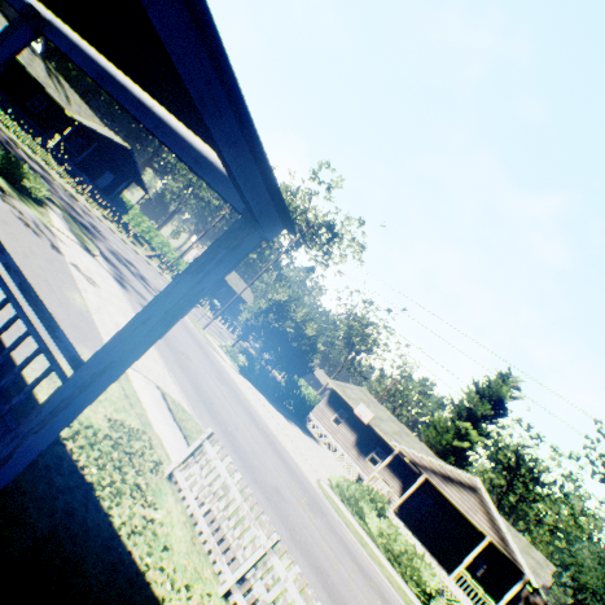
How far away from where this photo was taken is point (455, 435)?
44.6 meters

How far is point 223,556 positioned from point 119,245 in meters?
28.6

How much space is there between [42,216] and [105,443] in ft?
46.3

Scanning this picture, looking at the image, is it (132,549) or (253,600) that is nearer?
(132,549)

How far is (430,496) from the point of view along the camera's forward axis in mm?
32204

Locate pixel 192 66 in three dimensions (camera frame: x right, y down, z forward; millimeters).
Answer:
(-617, -1309, 2322)

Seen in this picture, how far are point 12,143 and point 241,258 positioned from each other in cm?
3172

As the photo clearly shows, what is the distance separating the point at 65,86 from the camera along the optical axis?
1834 inches

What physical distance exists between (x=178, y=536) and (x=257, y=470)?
283 inches

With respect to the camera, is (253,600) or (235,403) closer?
(253,600)

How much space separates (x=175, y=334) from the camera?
21.0 meters

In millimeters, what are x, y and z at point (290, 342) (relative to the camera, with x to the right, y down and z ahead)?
(-972, 3237, 32723)

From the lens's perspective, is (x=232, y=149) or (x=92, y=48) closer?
(x=232, y=149)

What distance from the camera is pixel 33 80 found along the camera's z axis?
136 feet

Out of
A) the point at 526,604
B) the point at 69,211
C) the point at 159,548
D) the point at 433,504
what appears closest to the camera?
the point at 159,548

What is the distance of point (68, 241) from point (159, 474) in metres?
13.4

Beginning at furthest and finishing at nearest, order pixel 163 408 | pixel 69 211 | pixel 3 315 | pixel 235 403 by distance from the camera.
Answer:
pixel 69 211 → pixel 235 403 → pixel 163 408 → pixel 3 315

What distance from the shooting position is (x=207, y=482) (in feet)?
25.6

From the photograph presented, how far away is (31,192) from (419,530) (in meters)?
33.2

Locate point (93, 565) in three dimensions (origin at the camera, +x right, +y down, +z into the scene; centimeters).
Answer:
(-255, 322, 487)

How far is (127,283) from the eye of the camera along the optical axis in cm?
2140

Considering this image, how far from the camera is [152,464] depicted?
8.11m

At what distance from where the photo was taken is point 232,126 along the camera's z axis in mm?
2813
